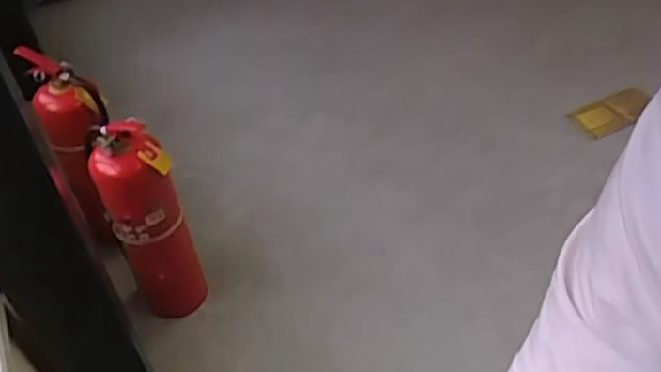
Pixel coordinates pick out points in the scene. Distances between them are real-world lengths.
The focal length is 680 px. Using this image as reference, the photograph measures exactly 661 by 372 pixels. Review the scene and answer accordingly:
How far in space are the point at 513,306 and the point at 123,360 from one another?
2.461 feet

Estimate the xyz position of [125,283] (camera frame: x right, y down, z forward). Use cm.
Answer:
(-48.8, 23.1, 161.7)

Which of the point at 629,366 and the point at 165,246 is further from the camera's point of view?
the point at 165,246

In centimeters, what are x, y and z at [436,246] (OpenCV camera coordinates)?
(25.3, 14.5, 163.0)

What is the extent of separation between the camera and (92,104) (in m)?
1.48

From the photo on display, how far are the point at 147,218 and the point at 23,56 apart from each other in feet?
1.62

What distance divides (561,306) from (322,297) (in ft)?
4.36

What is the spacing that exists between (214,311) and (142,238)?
27.9 cm

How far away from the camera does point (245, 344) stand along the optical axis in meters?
1.58

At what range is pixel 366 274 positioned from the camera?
4.845ft

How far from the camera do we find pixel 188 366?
4.979 ft

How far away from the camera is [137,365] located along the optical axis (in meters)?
1.16

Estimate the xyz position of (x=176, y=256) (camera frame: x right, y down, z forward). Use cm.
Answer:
(-32.3, 14.9, 143.3)

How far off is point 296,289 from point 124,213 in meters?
0.48

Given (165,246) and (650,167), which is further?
(165,246)

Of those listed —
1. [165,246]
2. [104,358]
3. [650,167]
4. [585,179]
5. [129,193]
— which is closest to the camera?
[650,167]

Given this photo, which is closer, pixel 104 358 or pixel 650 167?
pixel 650 167

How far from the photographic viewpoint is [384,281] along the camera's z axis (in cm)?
148.2

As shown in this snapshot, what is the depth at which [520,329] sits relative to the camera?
4.430ft

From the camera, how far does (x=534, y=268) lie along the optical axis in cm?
143.2

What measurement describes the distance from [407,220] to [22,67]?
96.5 cm

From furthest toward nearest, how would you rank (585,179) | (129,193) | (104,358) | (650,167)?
(585,179)
(129,193)
(104,358)
(650,167)

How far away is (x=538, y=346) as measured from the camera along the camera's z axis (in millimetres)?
363
